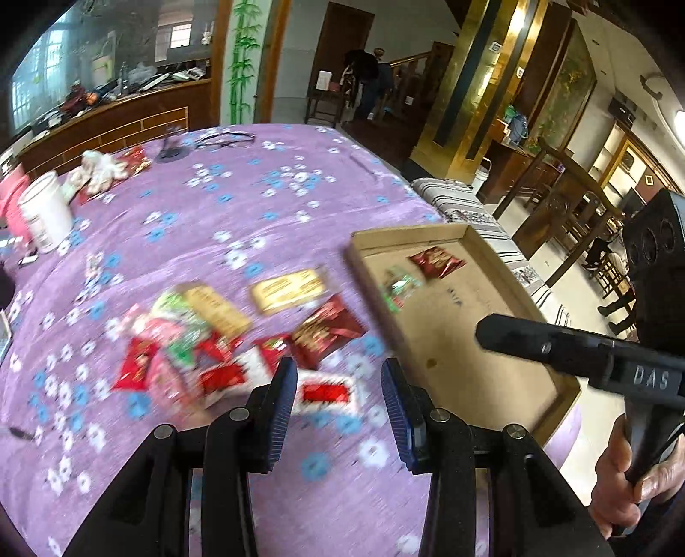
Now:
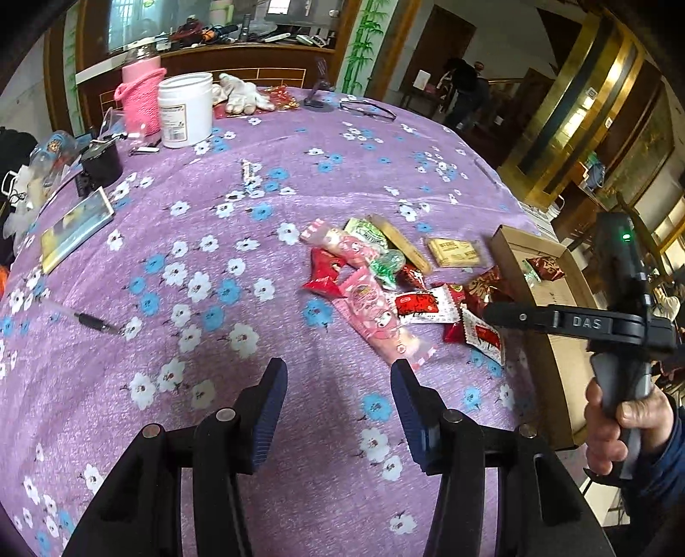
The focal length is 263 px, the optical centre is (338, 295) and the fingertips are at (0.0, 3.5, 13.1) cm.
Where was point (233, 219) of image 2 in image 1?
[79, 323]
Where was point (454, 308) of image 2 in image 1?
[267, 372]
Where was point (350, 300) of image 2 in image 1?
[157, 389]
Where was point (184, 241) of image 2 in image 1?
[53, 354]
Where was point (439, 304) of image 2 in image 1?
[248, 372]
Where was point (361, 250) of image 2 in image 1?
[162, 333]
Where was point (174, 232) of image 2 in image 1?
[46, 346]
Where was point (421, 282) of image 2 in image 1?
[225, 351]
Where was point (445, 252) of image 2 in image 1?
[270, 297]
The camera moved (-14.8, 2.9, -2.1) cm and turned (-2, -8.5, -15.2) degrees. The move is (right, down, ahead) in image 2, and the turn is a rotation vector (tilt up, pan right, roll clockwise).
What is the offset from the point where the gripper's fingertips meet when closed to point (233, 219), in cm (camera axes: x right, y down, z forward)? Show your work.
Same point in image 1: (79, 323)
Lens distortion: too large to triangulate
Depth ≈ 24.3 cm
Right of the camera ≈ -10.6 cm
Down from the camera ≈ -7.7 cm
Offset = (right, down, depth) - fingertips = (-10.6, -7.7, 24.3) - (0.0, 3.5, 13.1) = (-10.6, -11.2, 11.2) cm
Would closing now pinch that exact spot? no
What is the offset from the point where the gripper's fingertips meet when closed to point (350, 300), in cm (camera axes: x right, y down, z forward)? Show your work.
Same point in image 1: (157, 389)
Lens distortion: too large to triangulate
Depth ≈ 21.4 cm
Right of the camera = (x - centre x) · depth / focal length = (350 - 338) · 21.4 / 263 = 1.0 cm
Down from the camera = (y - centre y) · depth / focal length = (300 - 295) · 21.4 / 263 = 0.4 cm
Offset = (right, down, depth) - fingertips = (1.0, 0.4, 21.4) - (0.0, 3.5, 13.1) = (1.0, -3.1, 8.3) cm
Would closing now pinch that exact spot? no
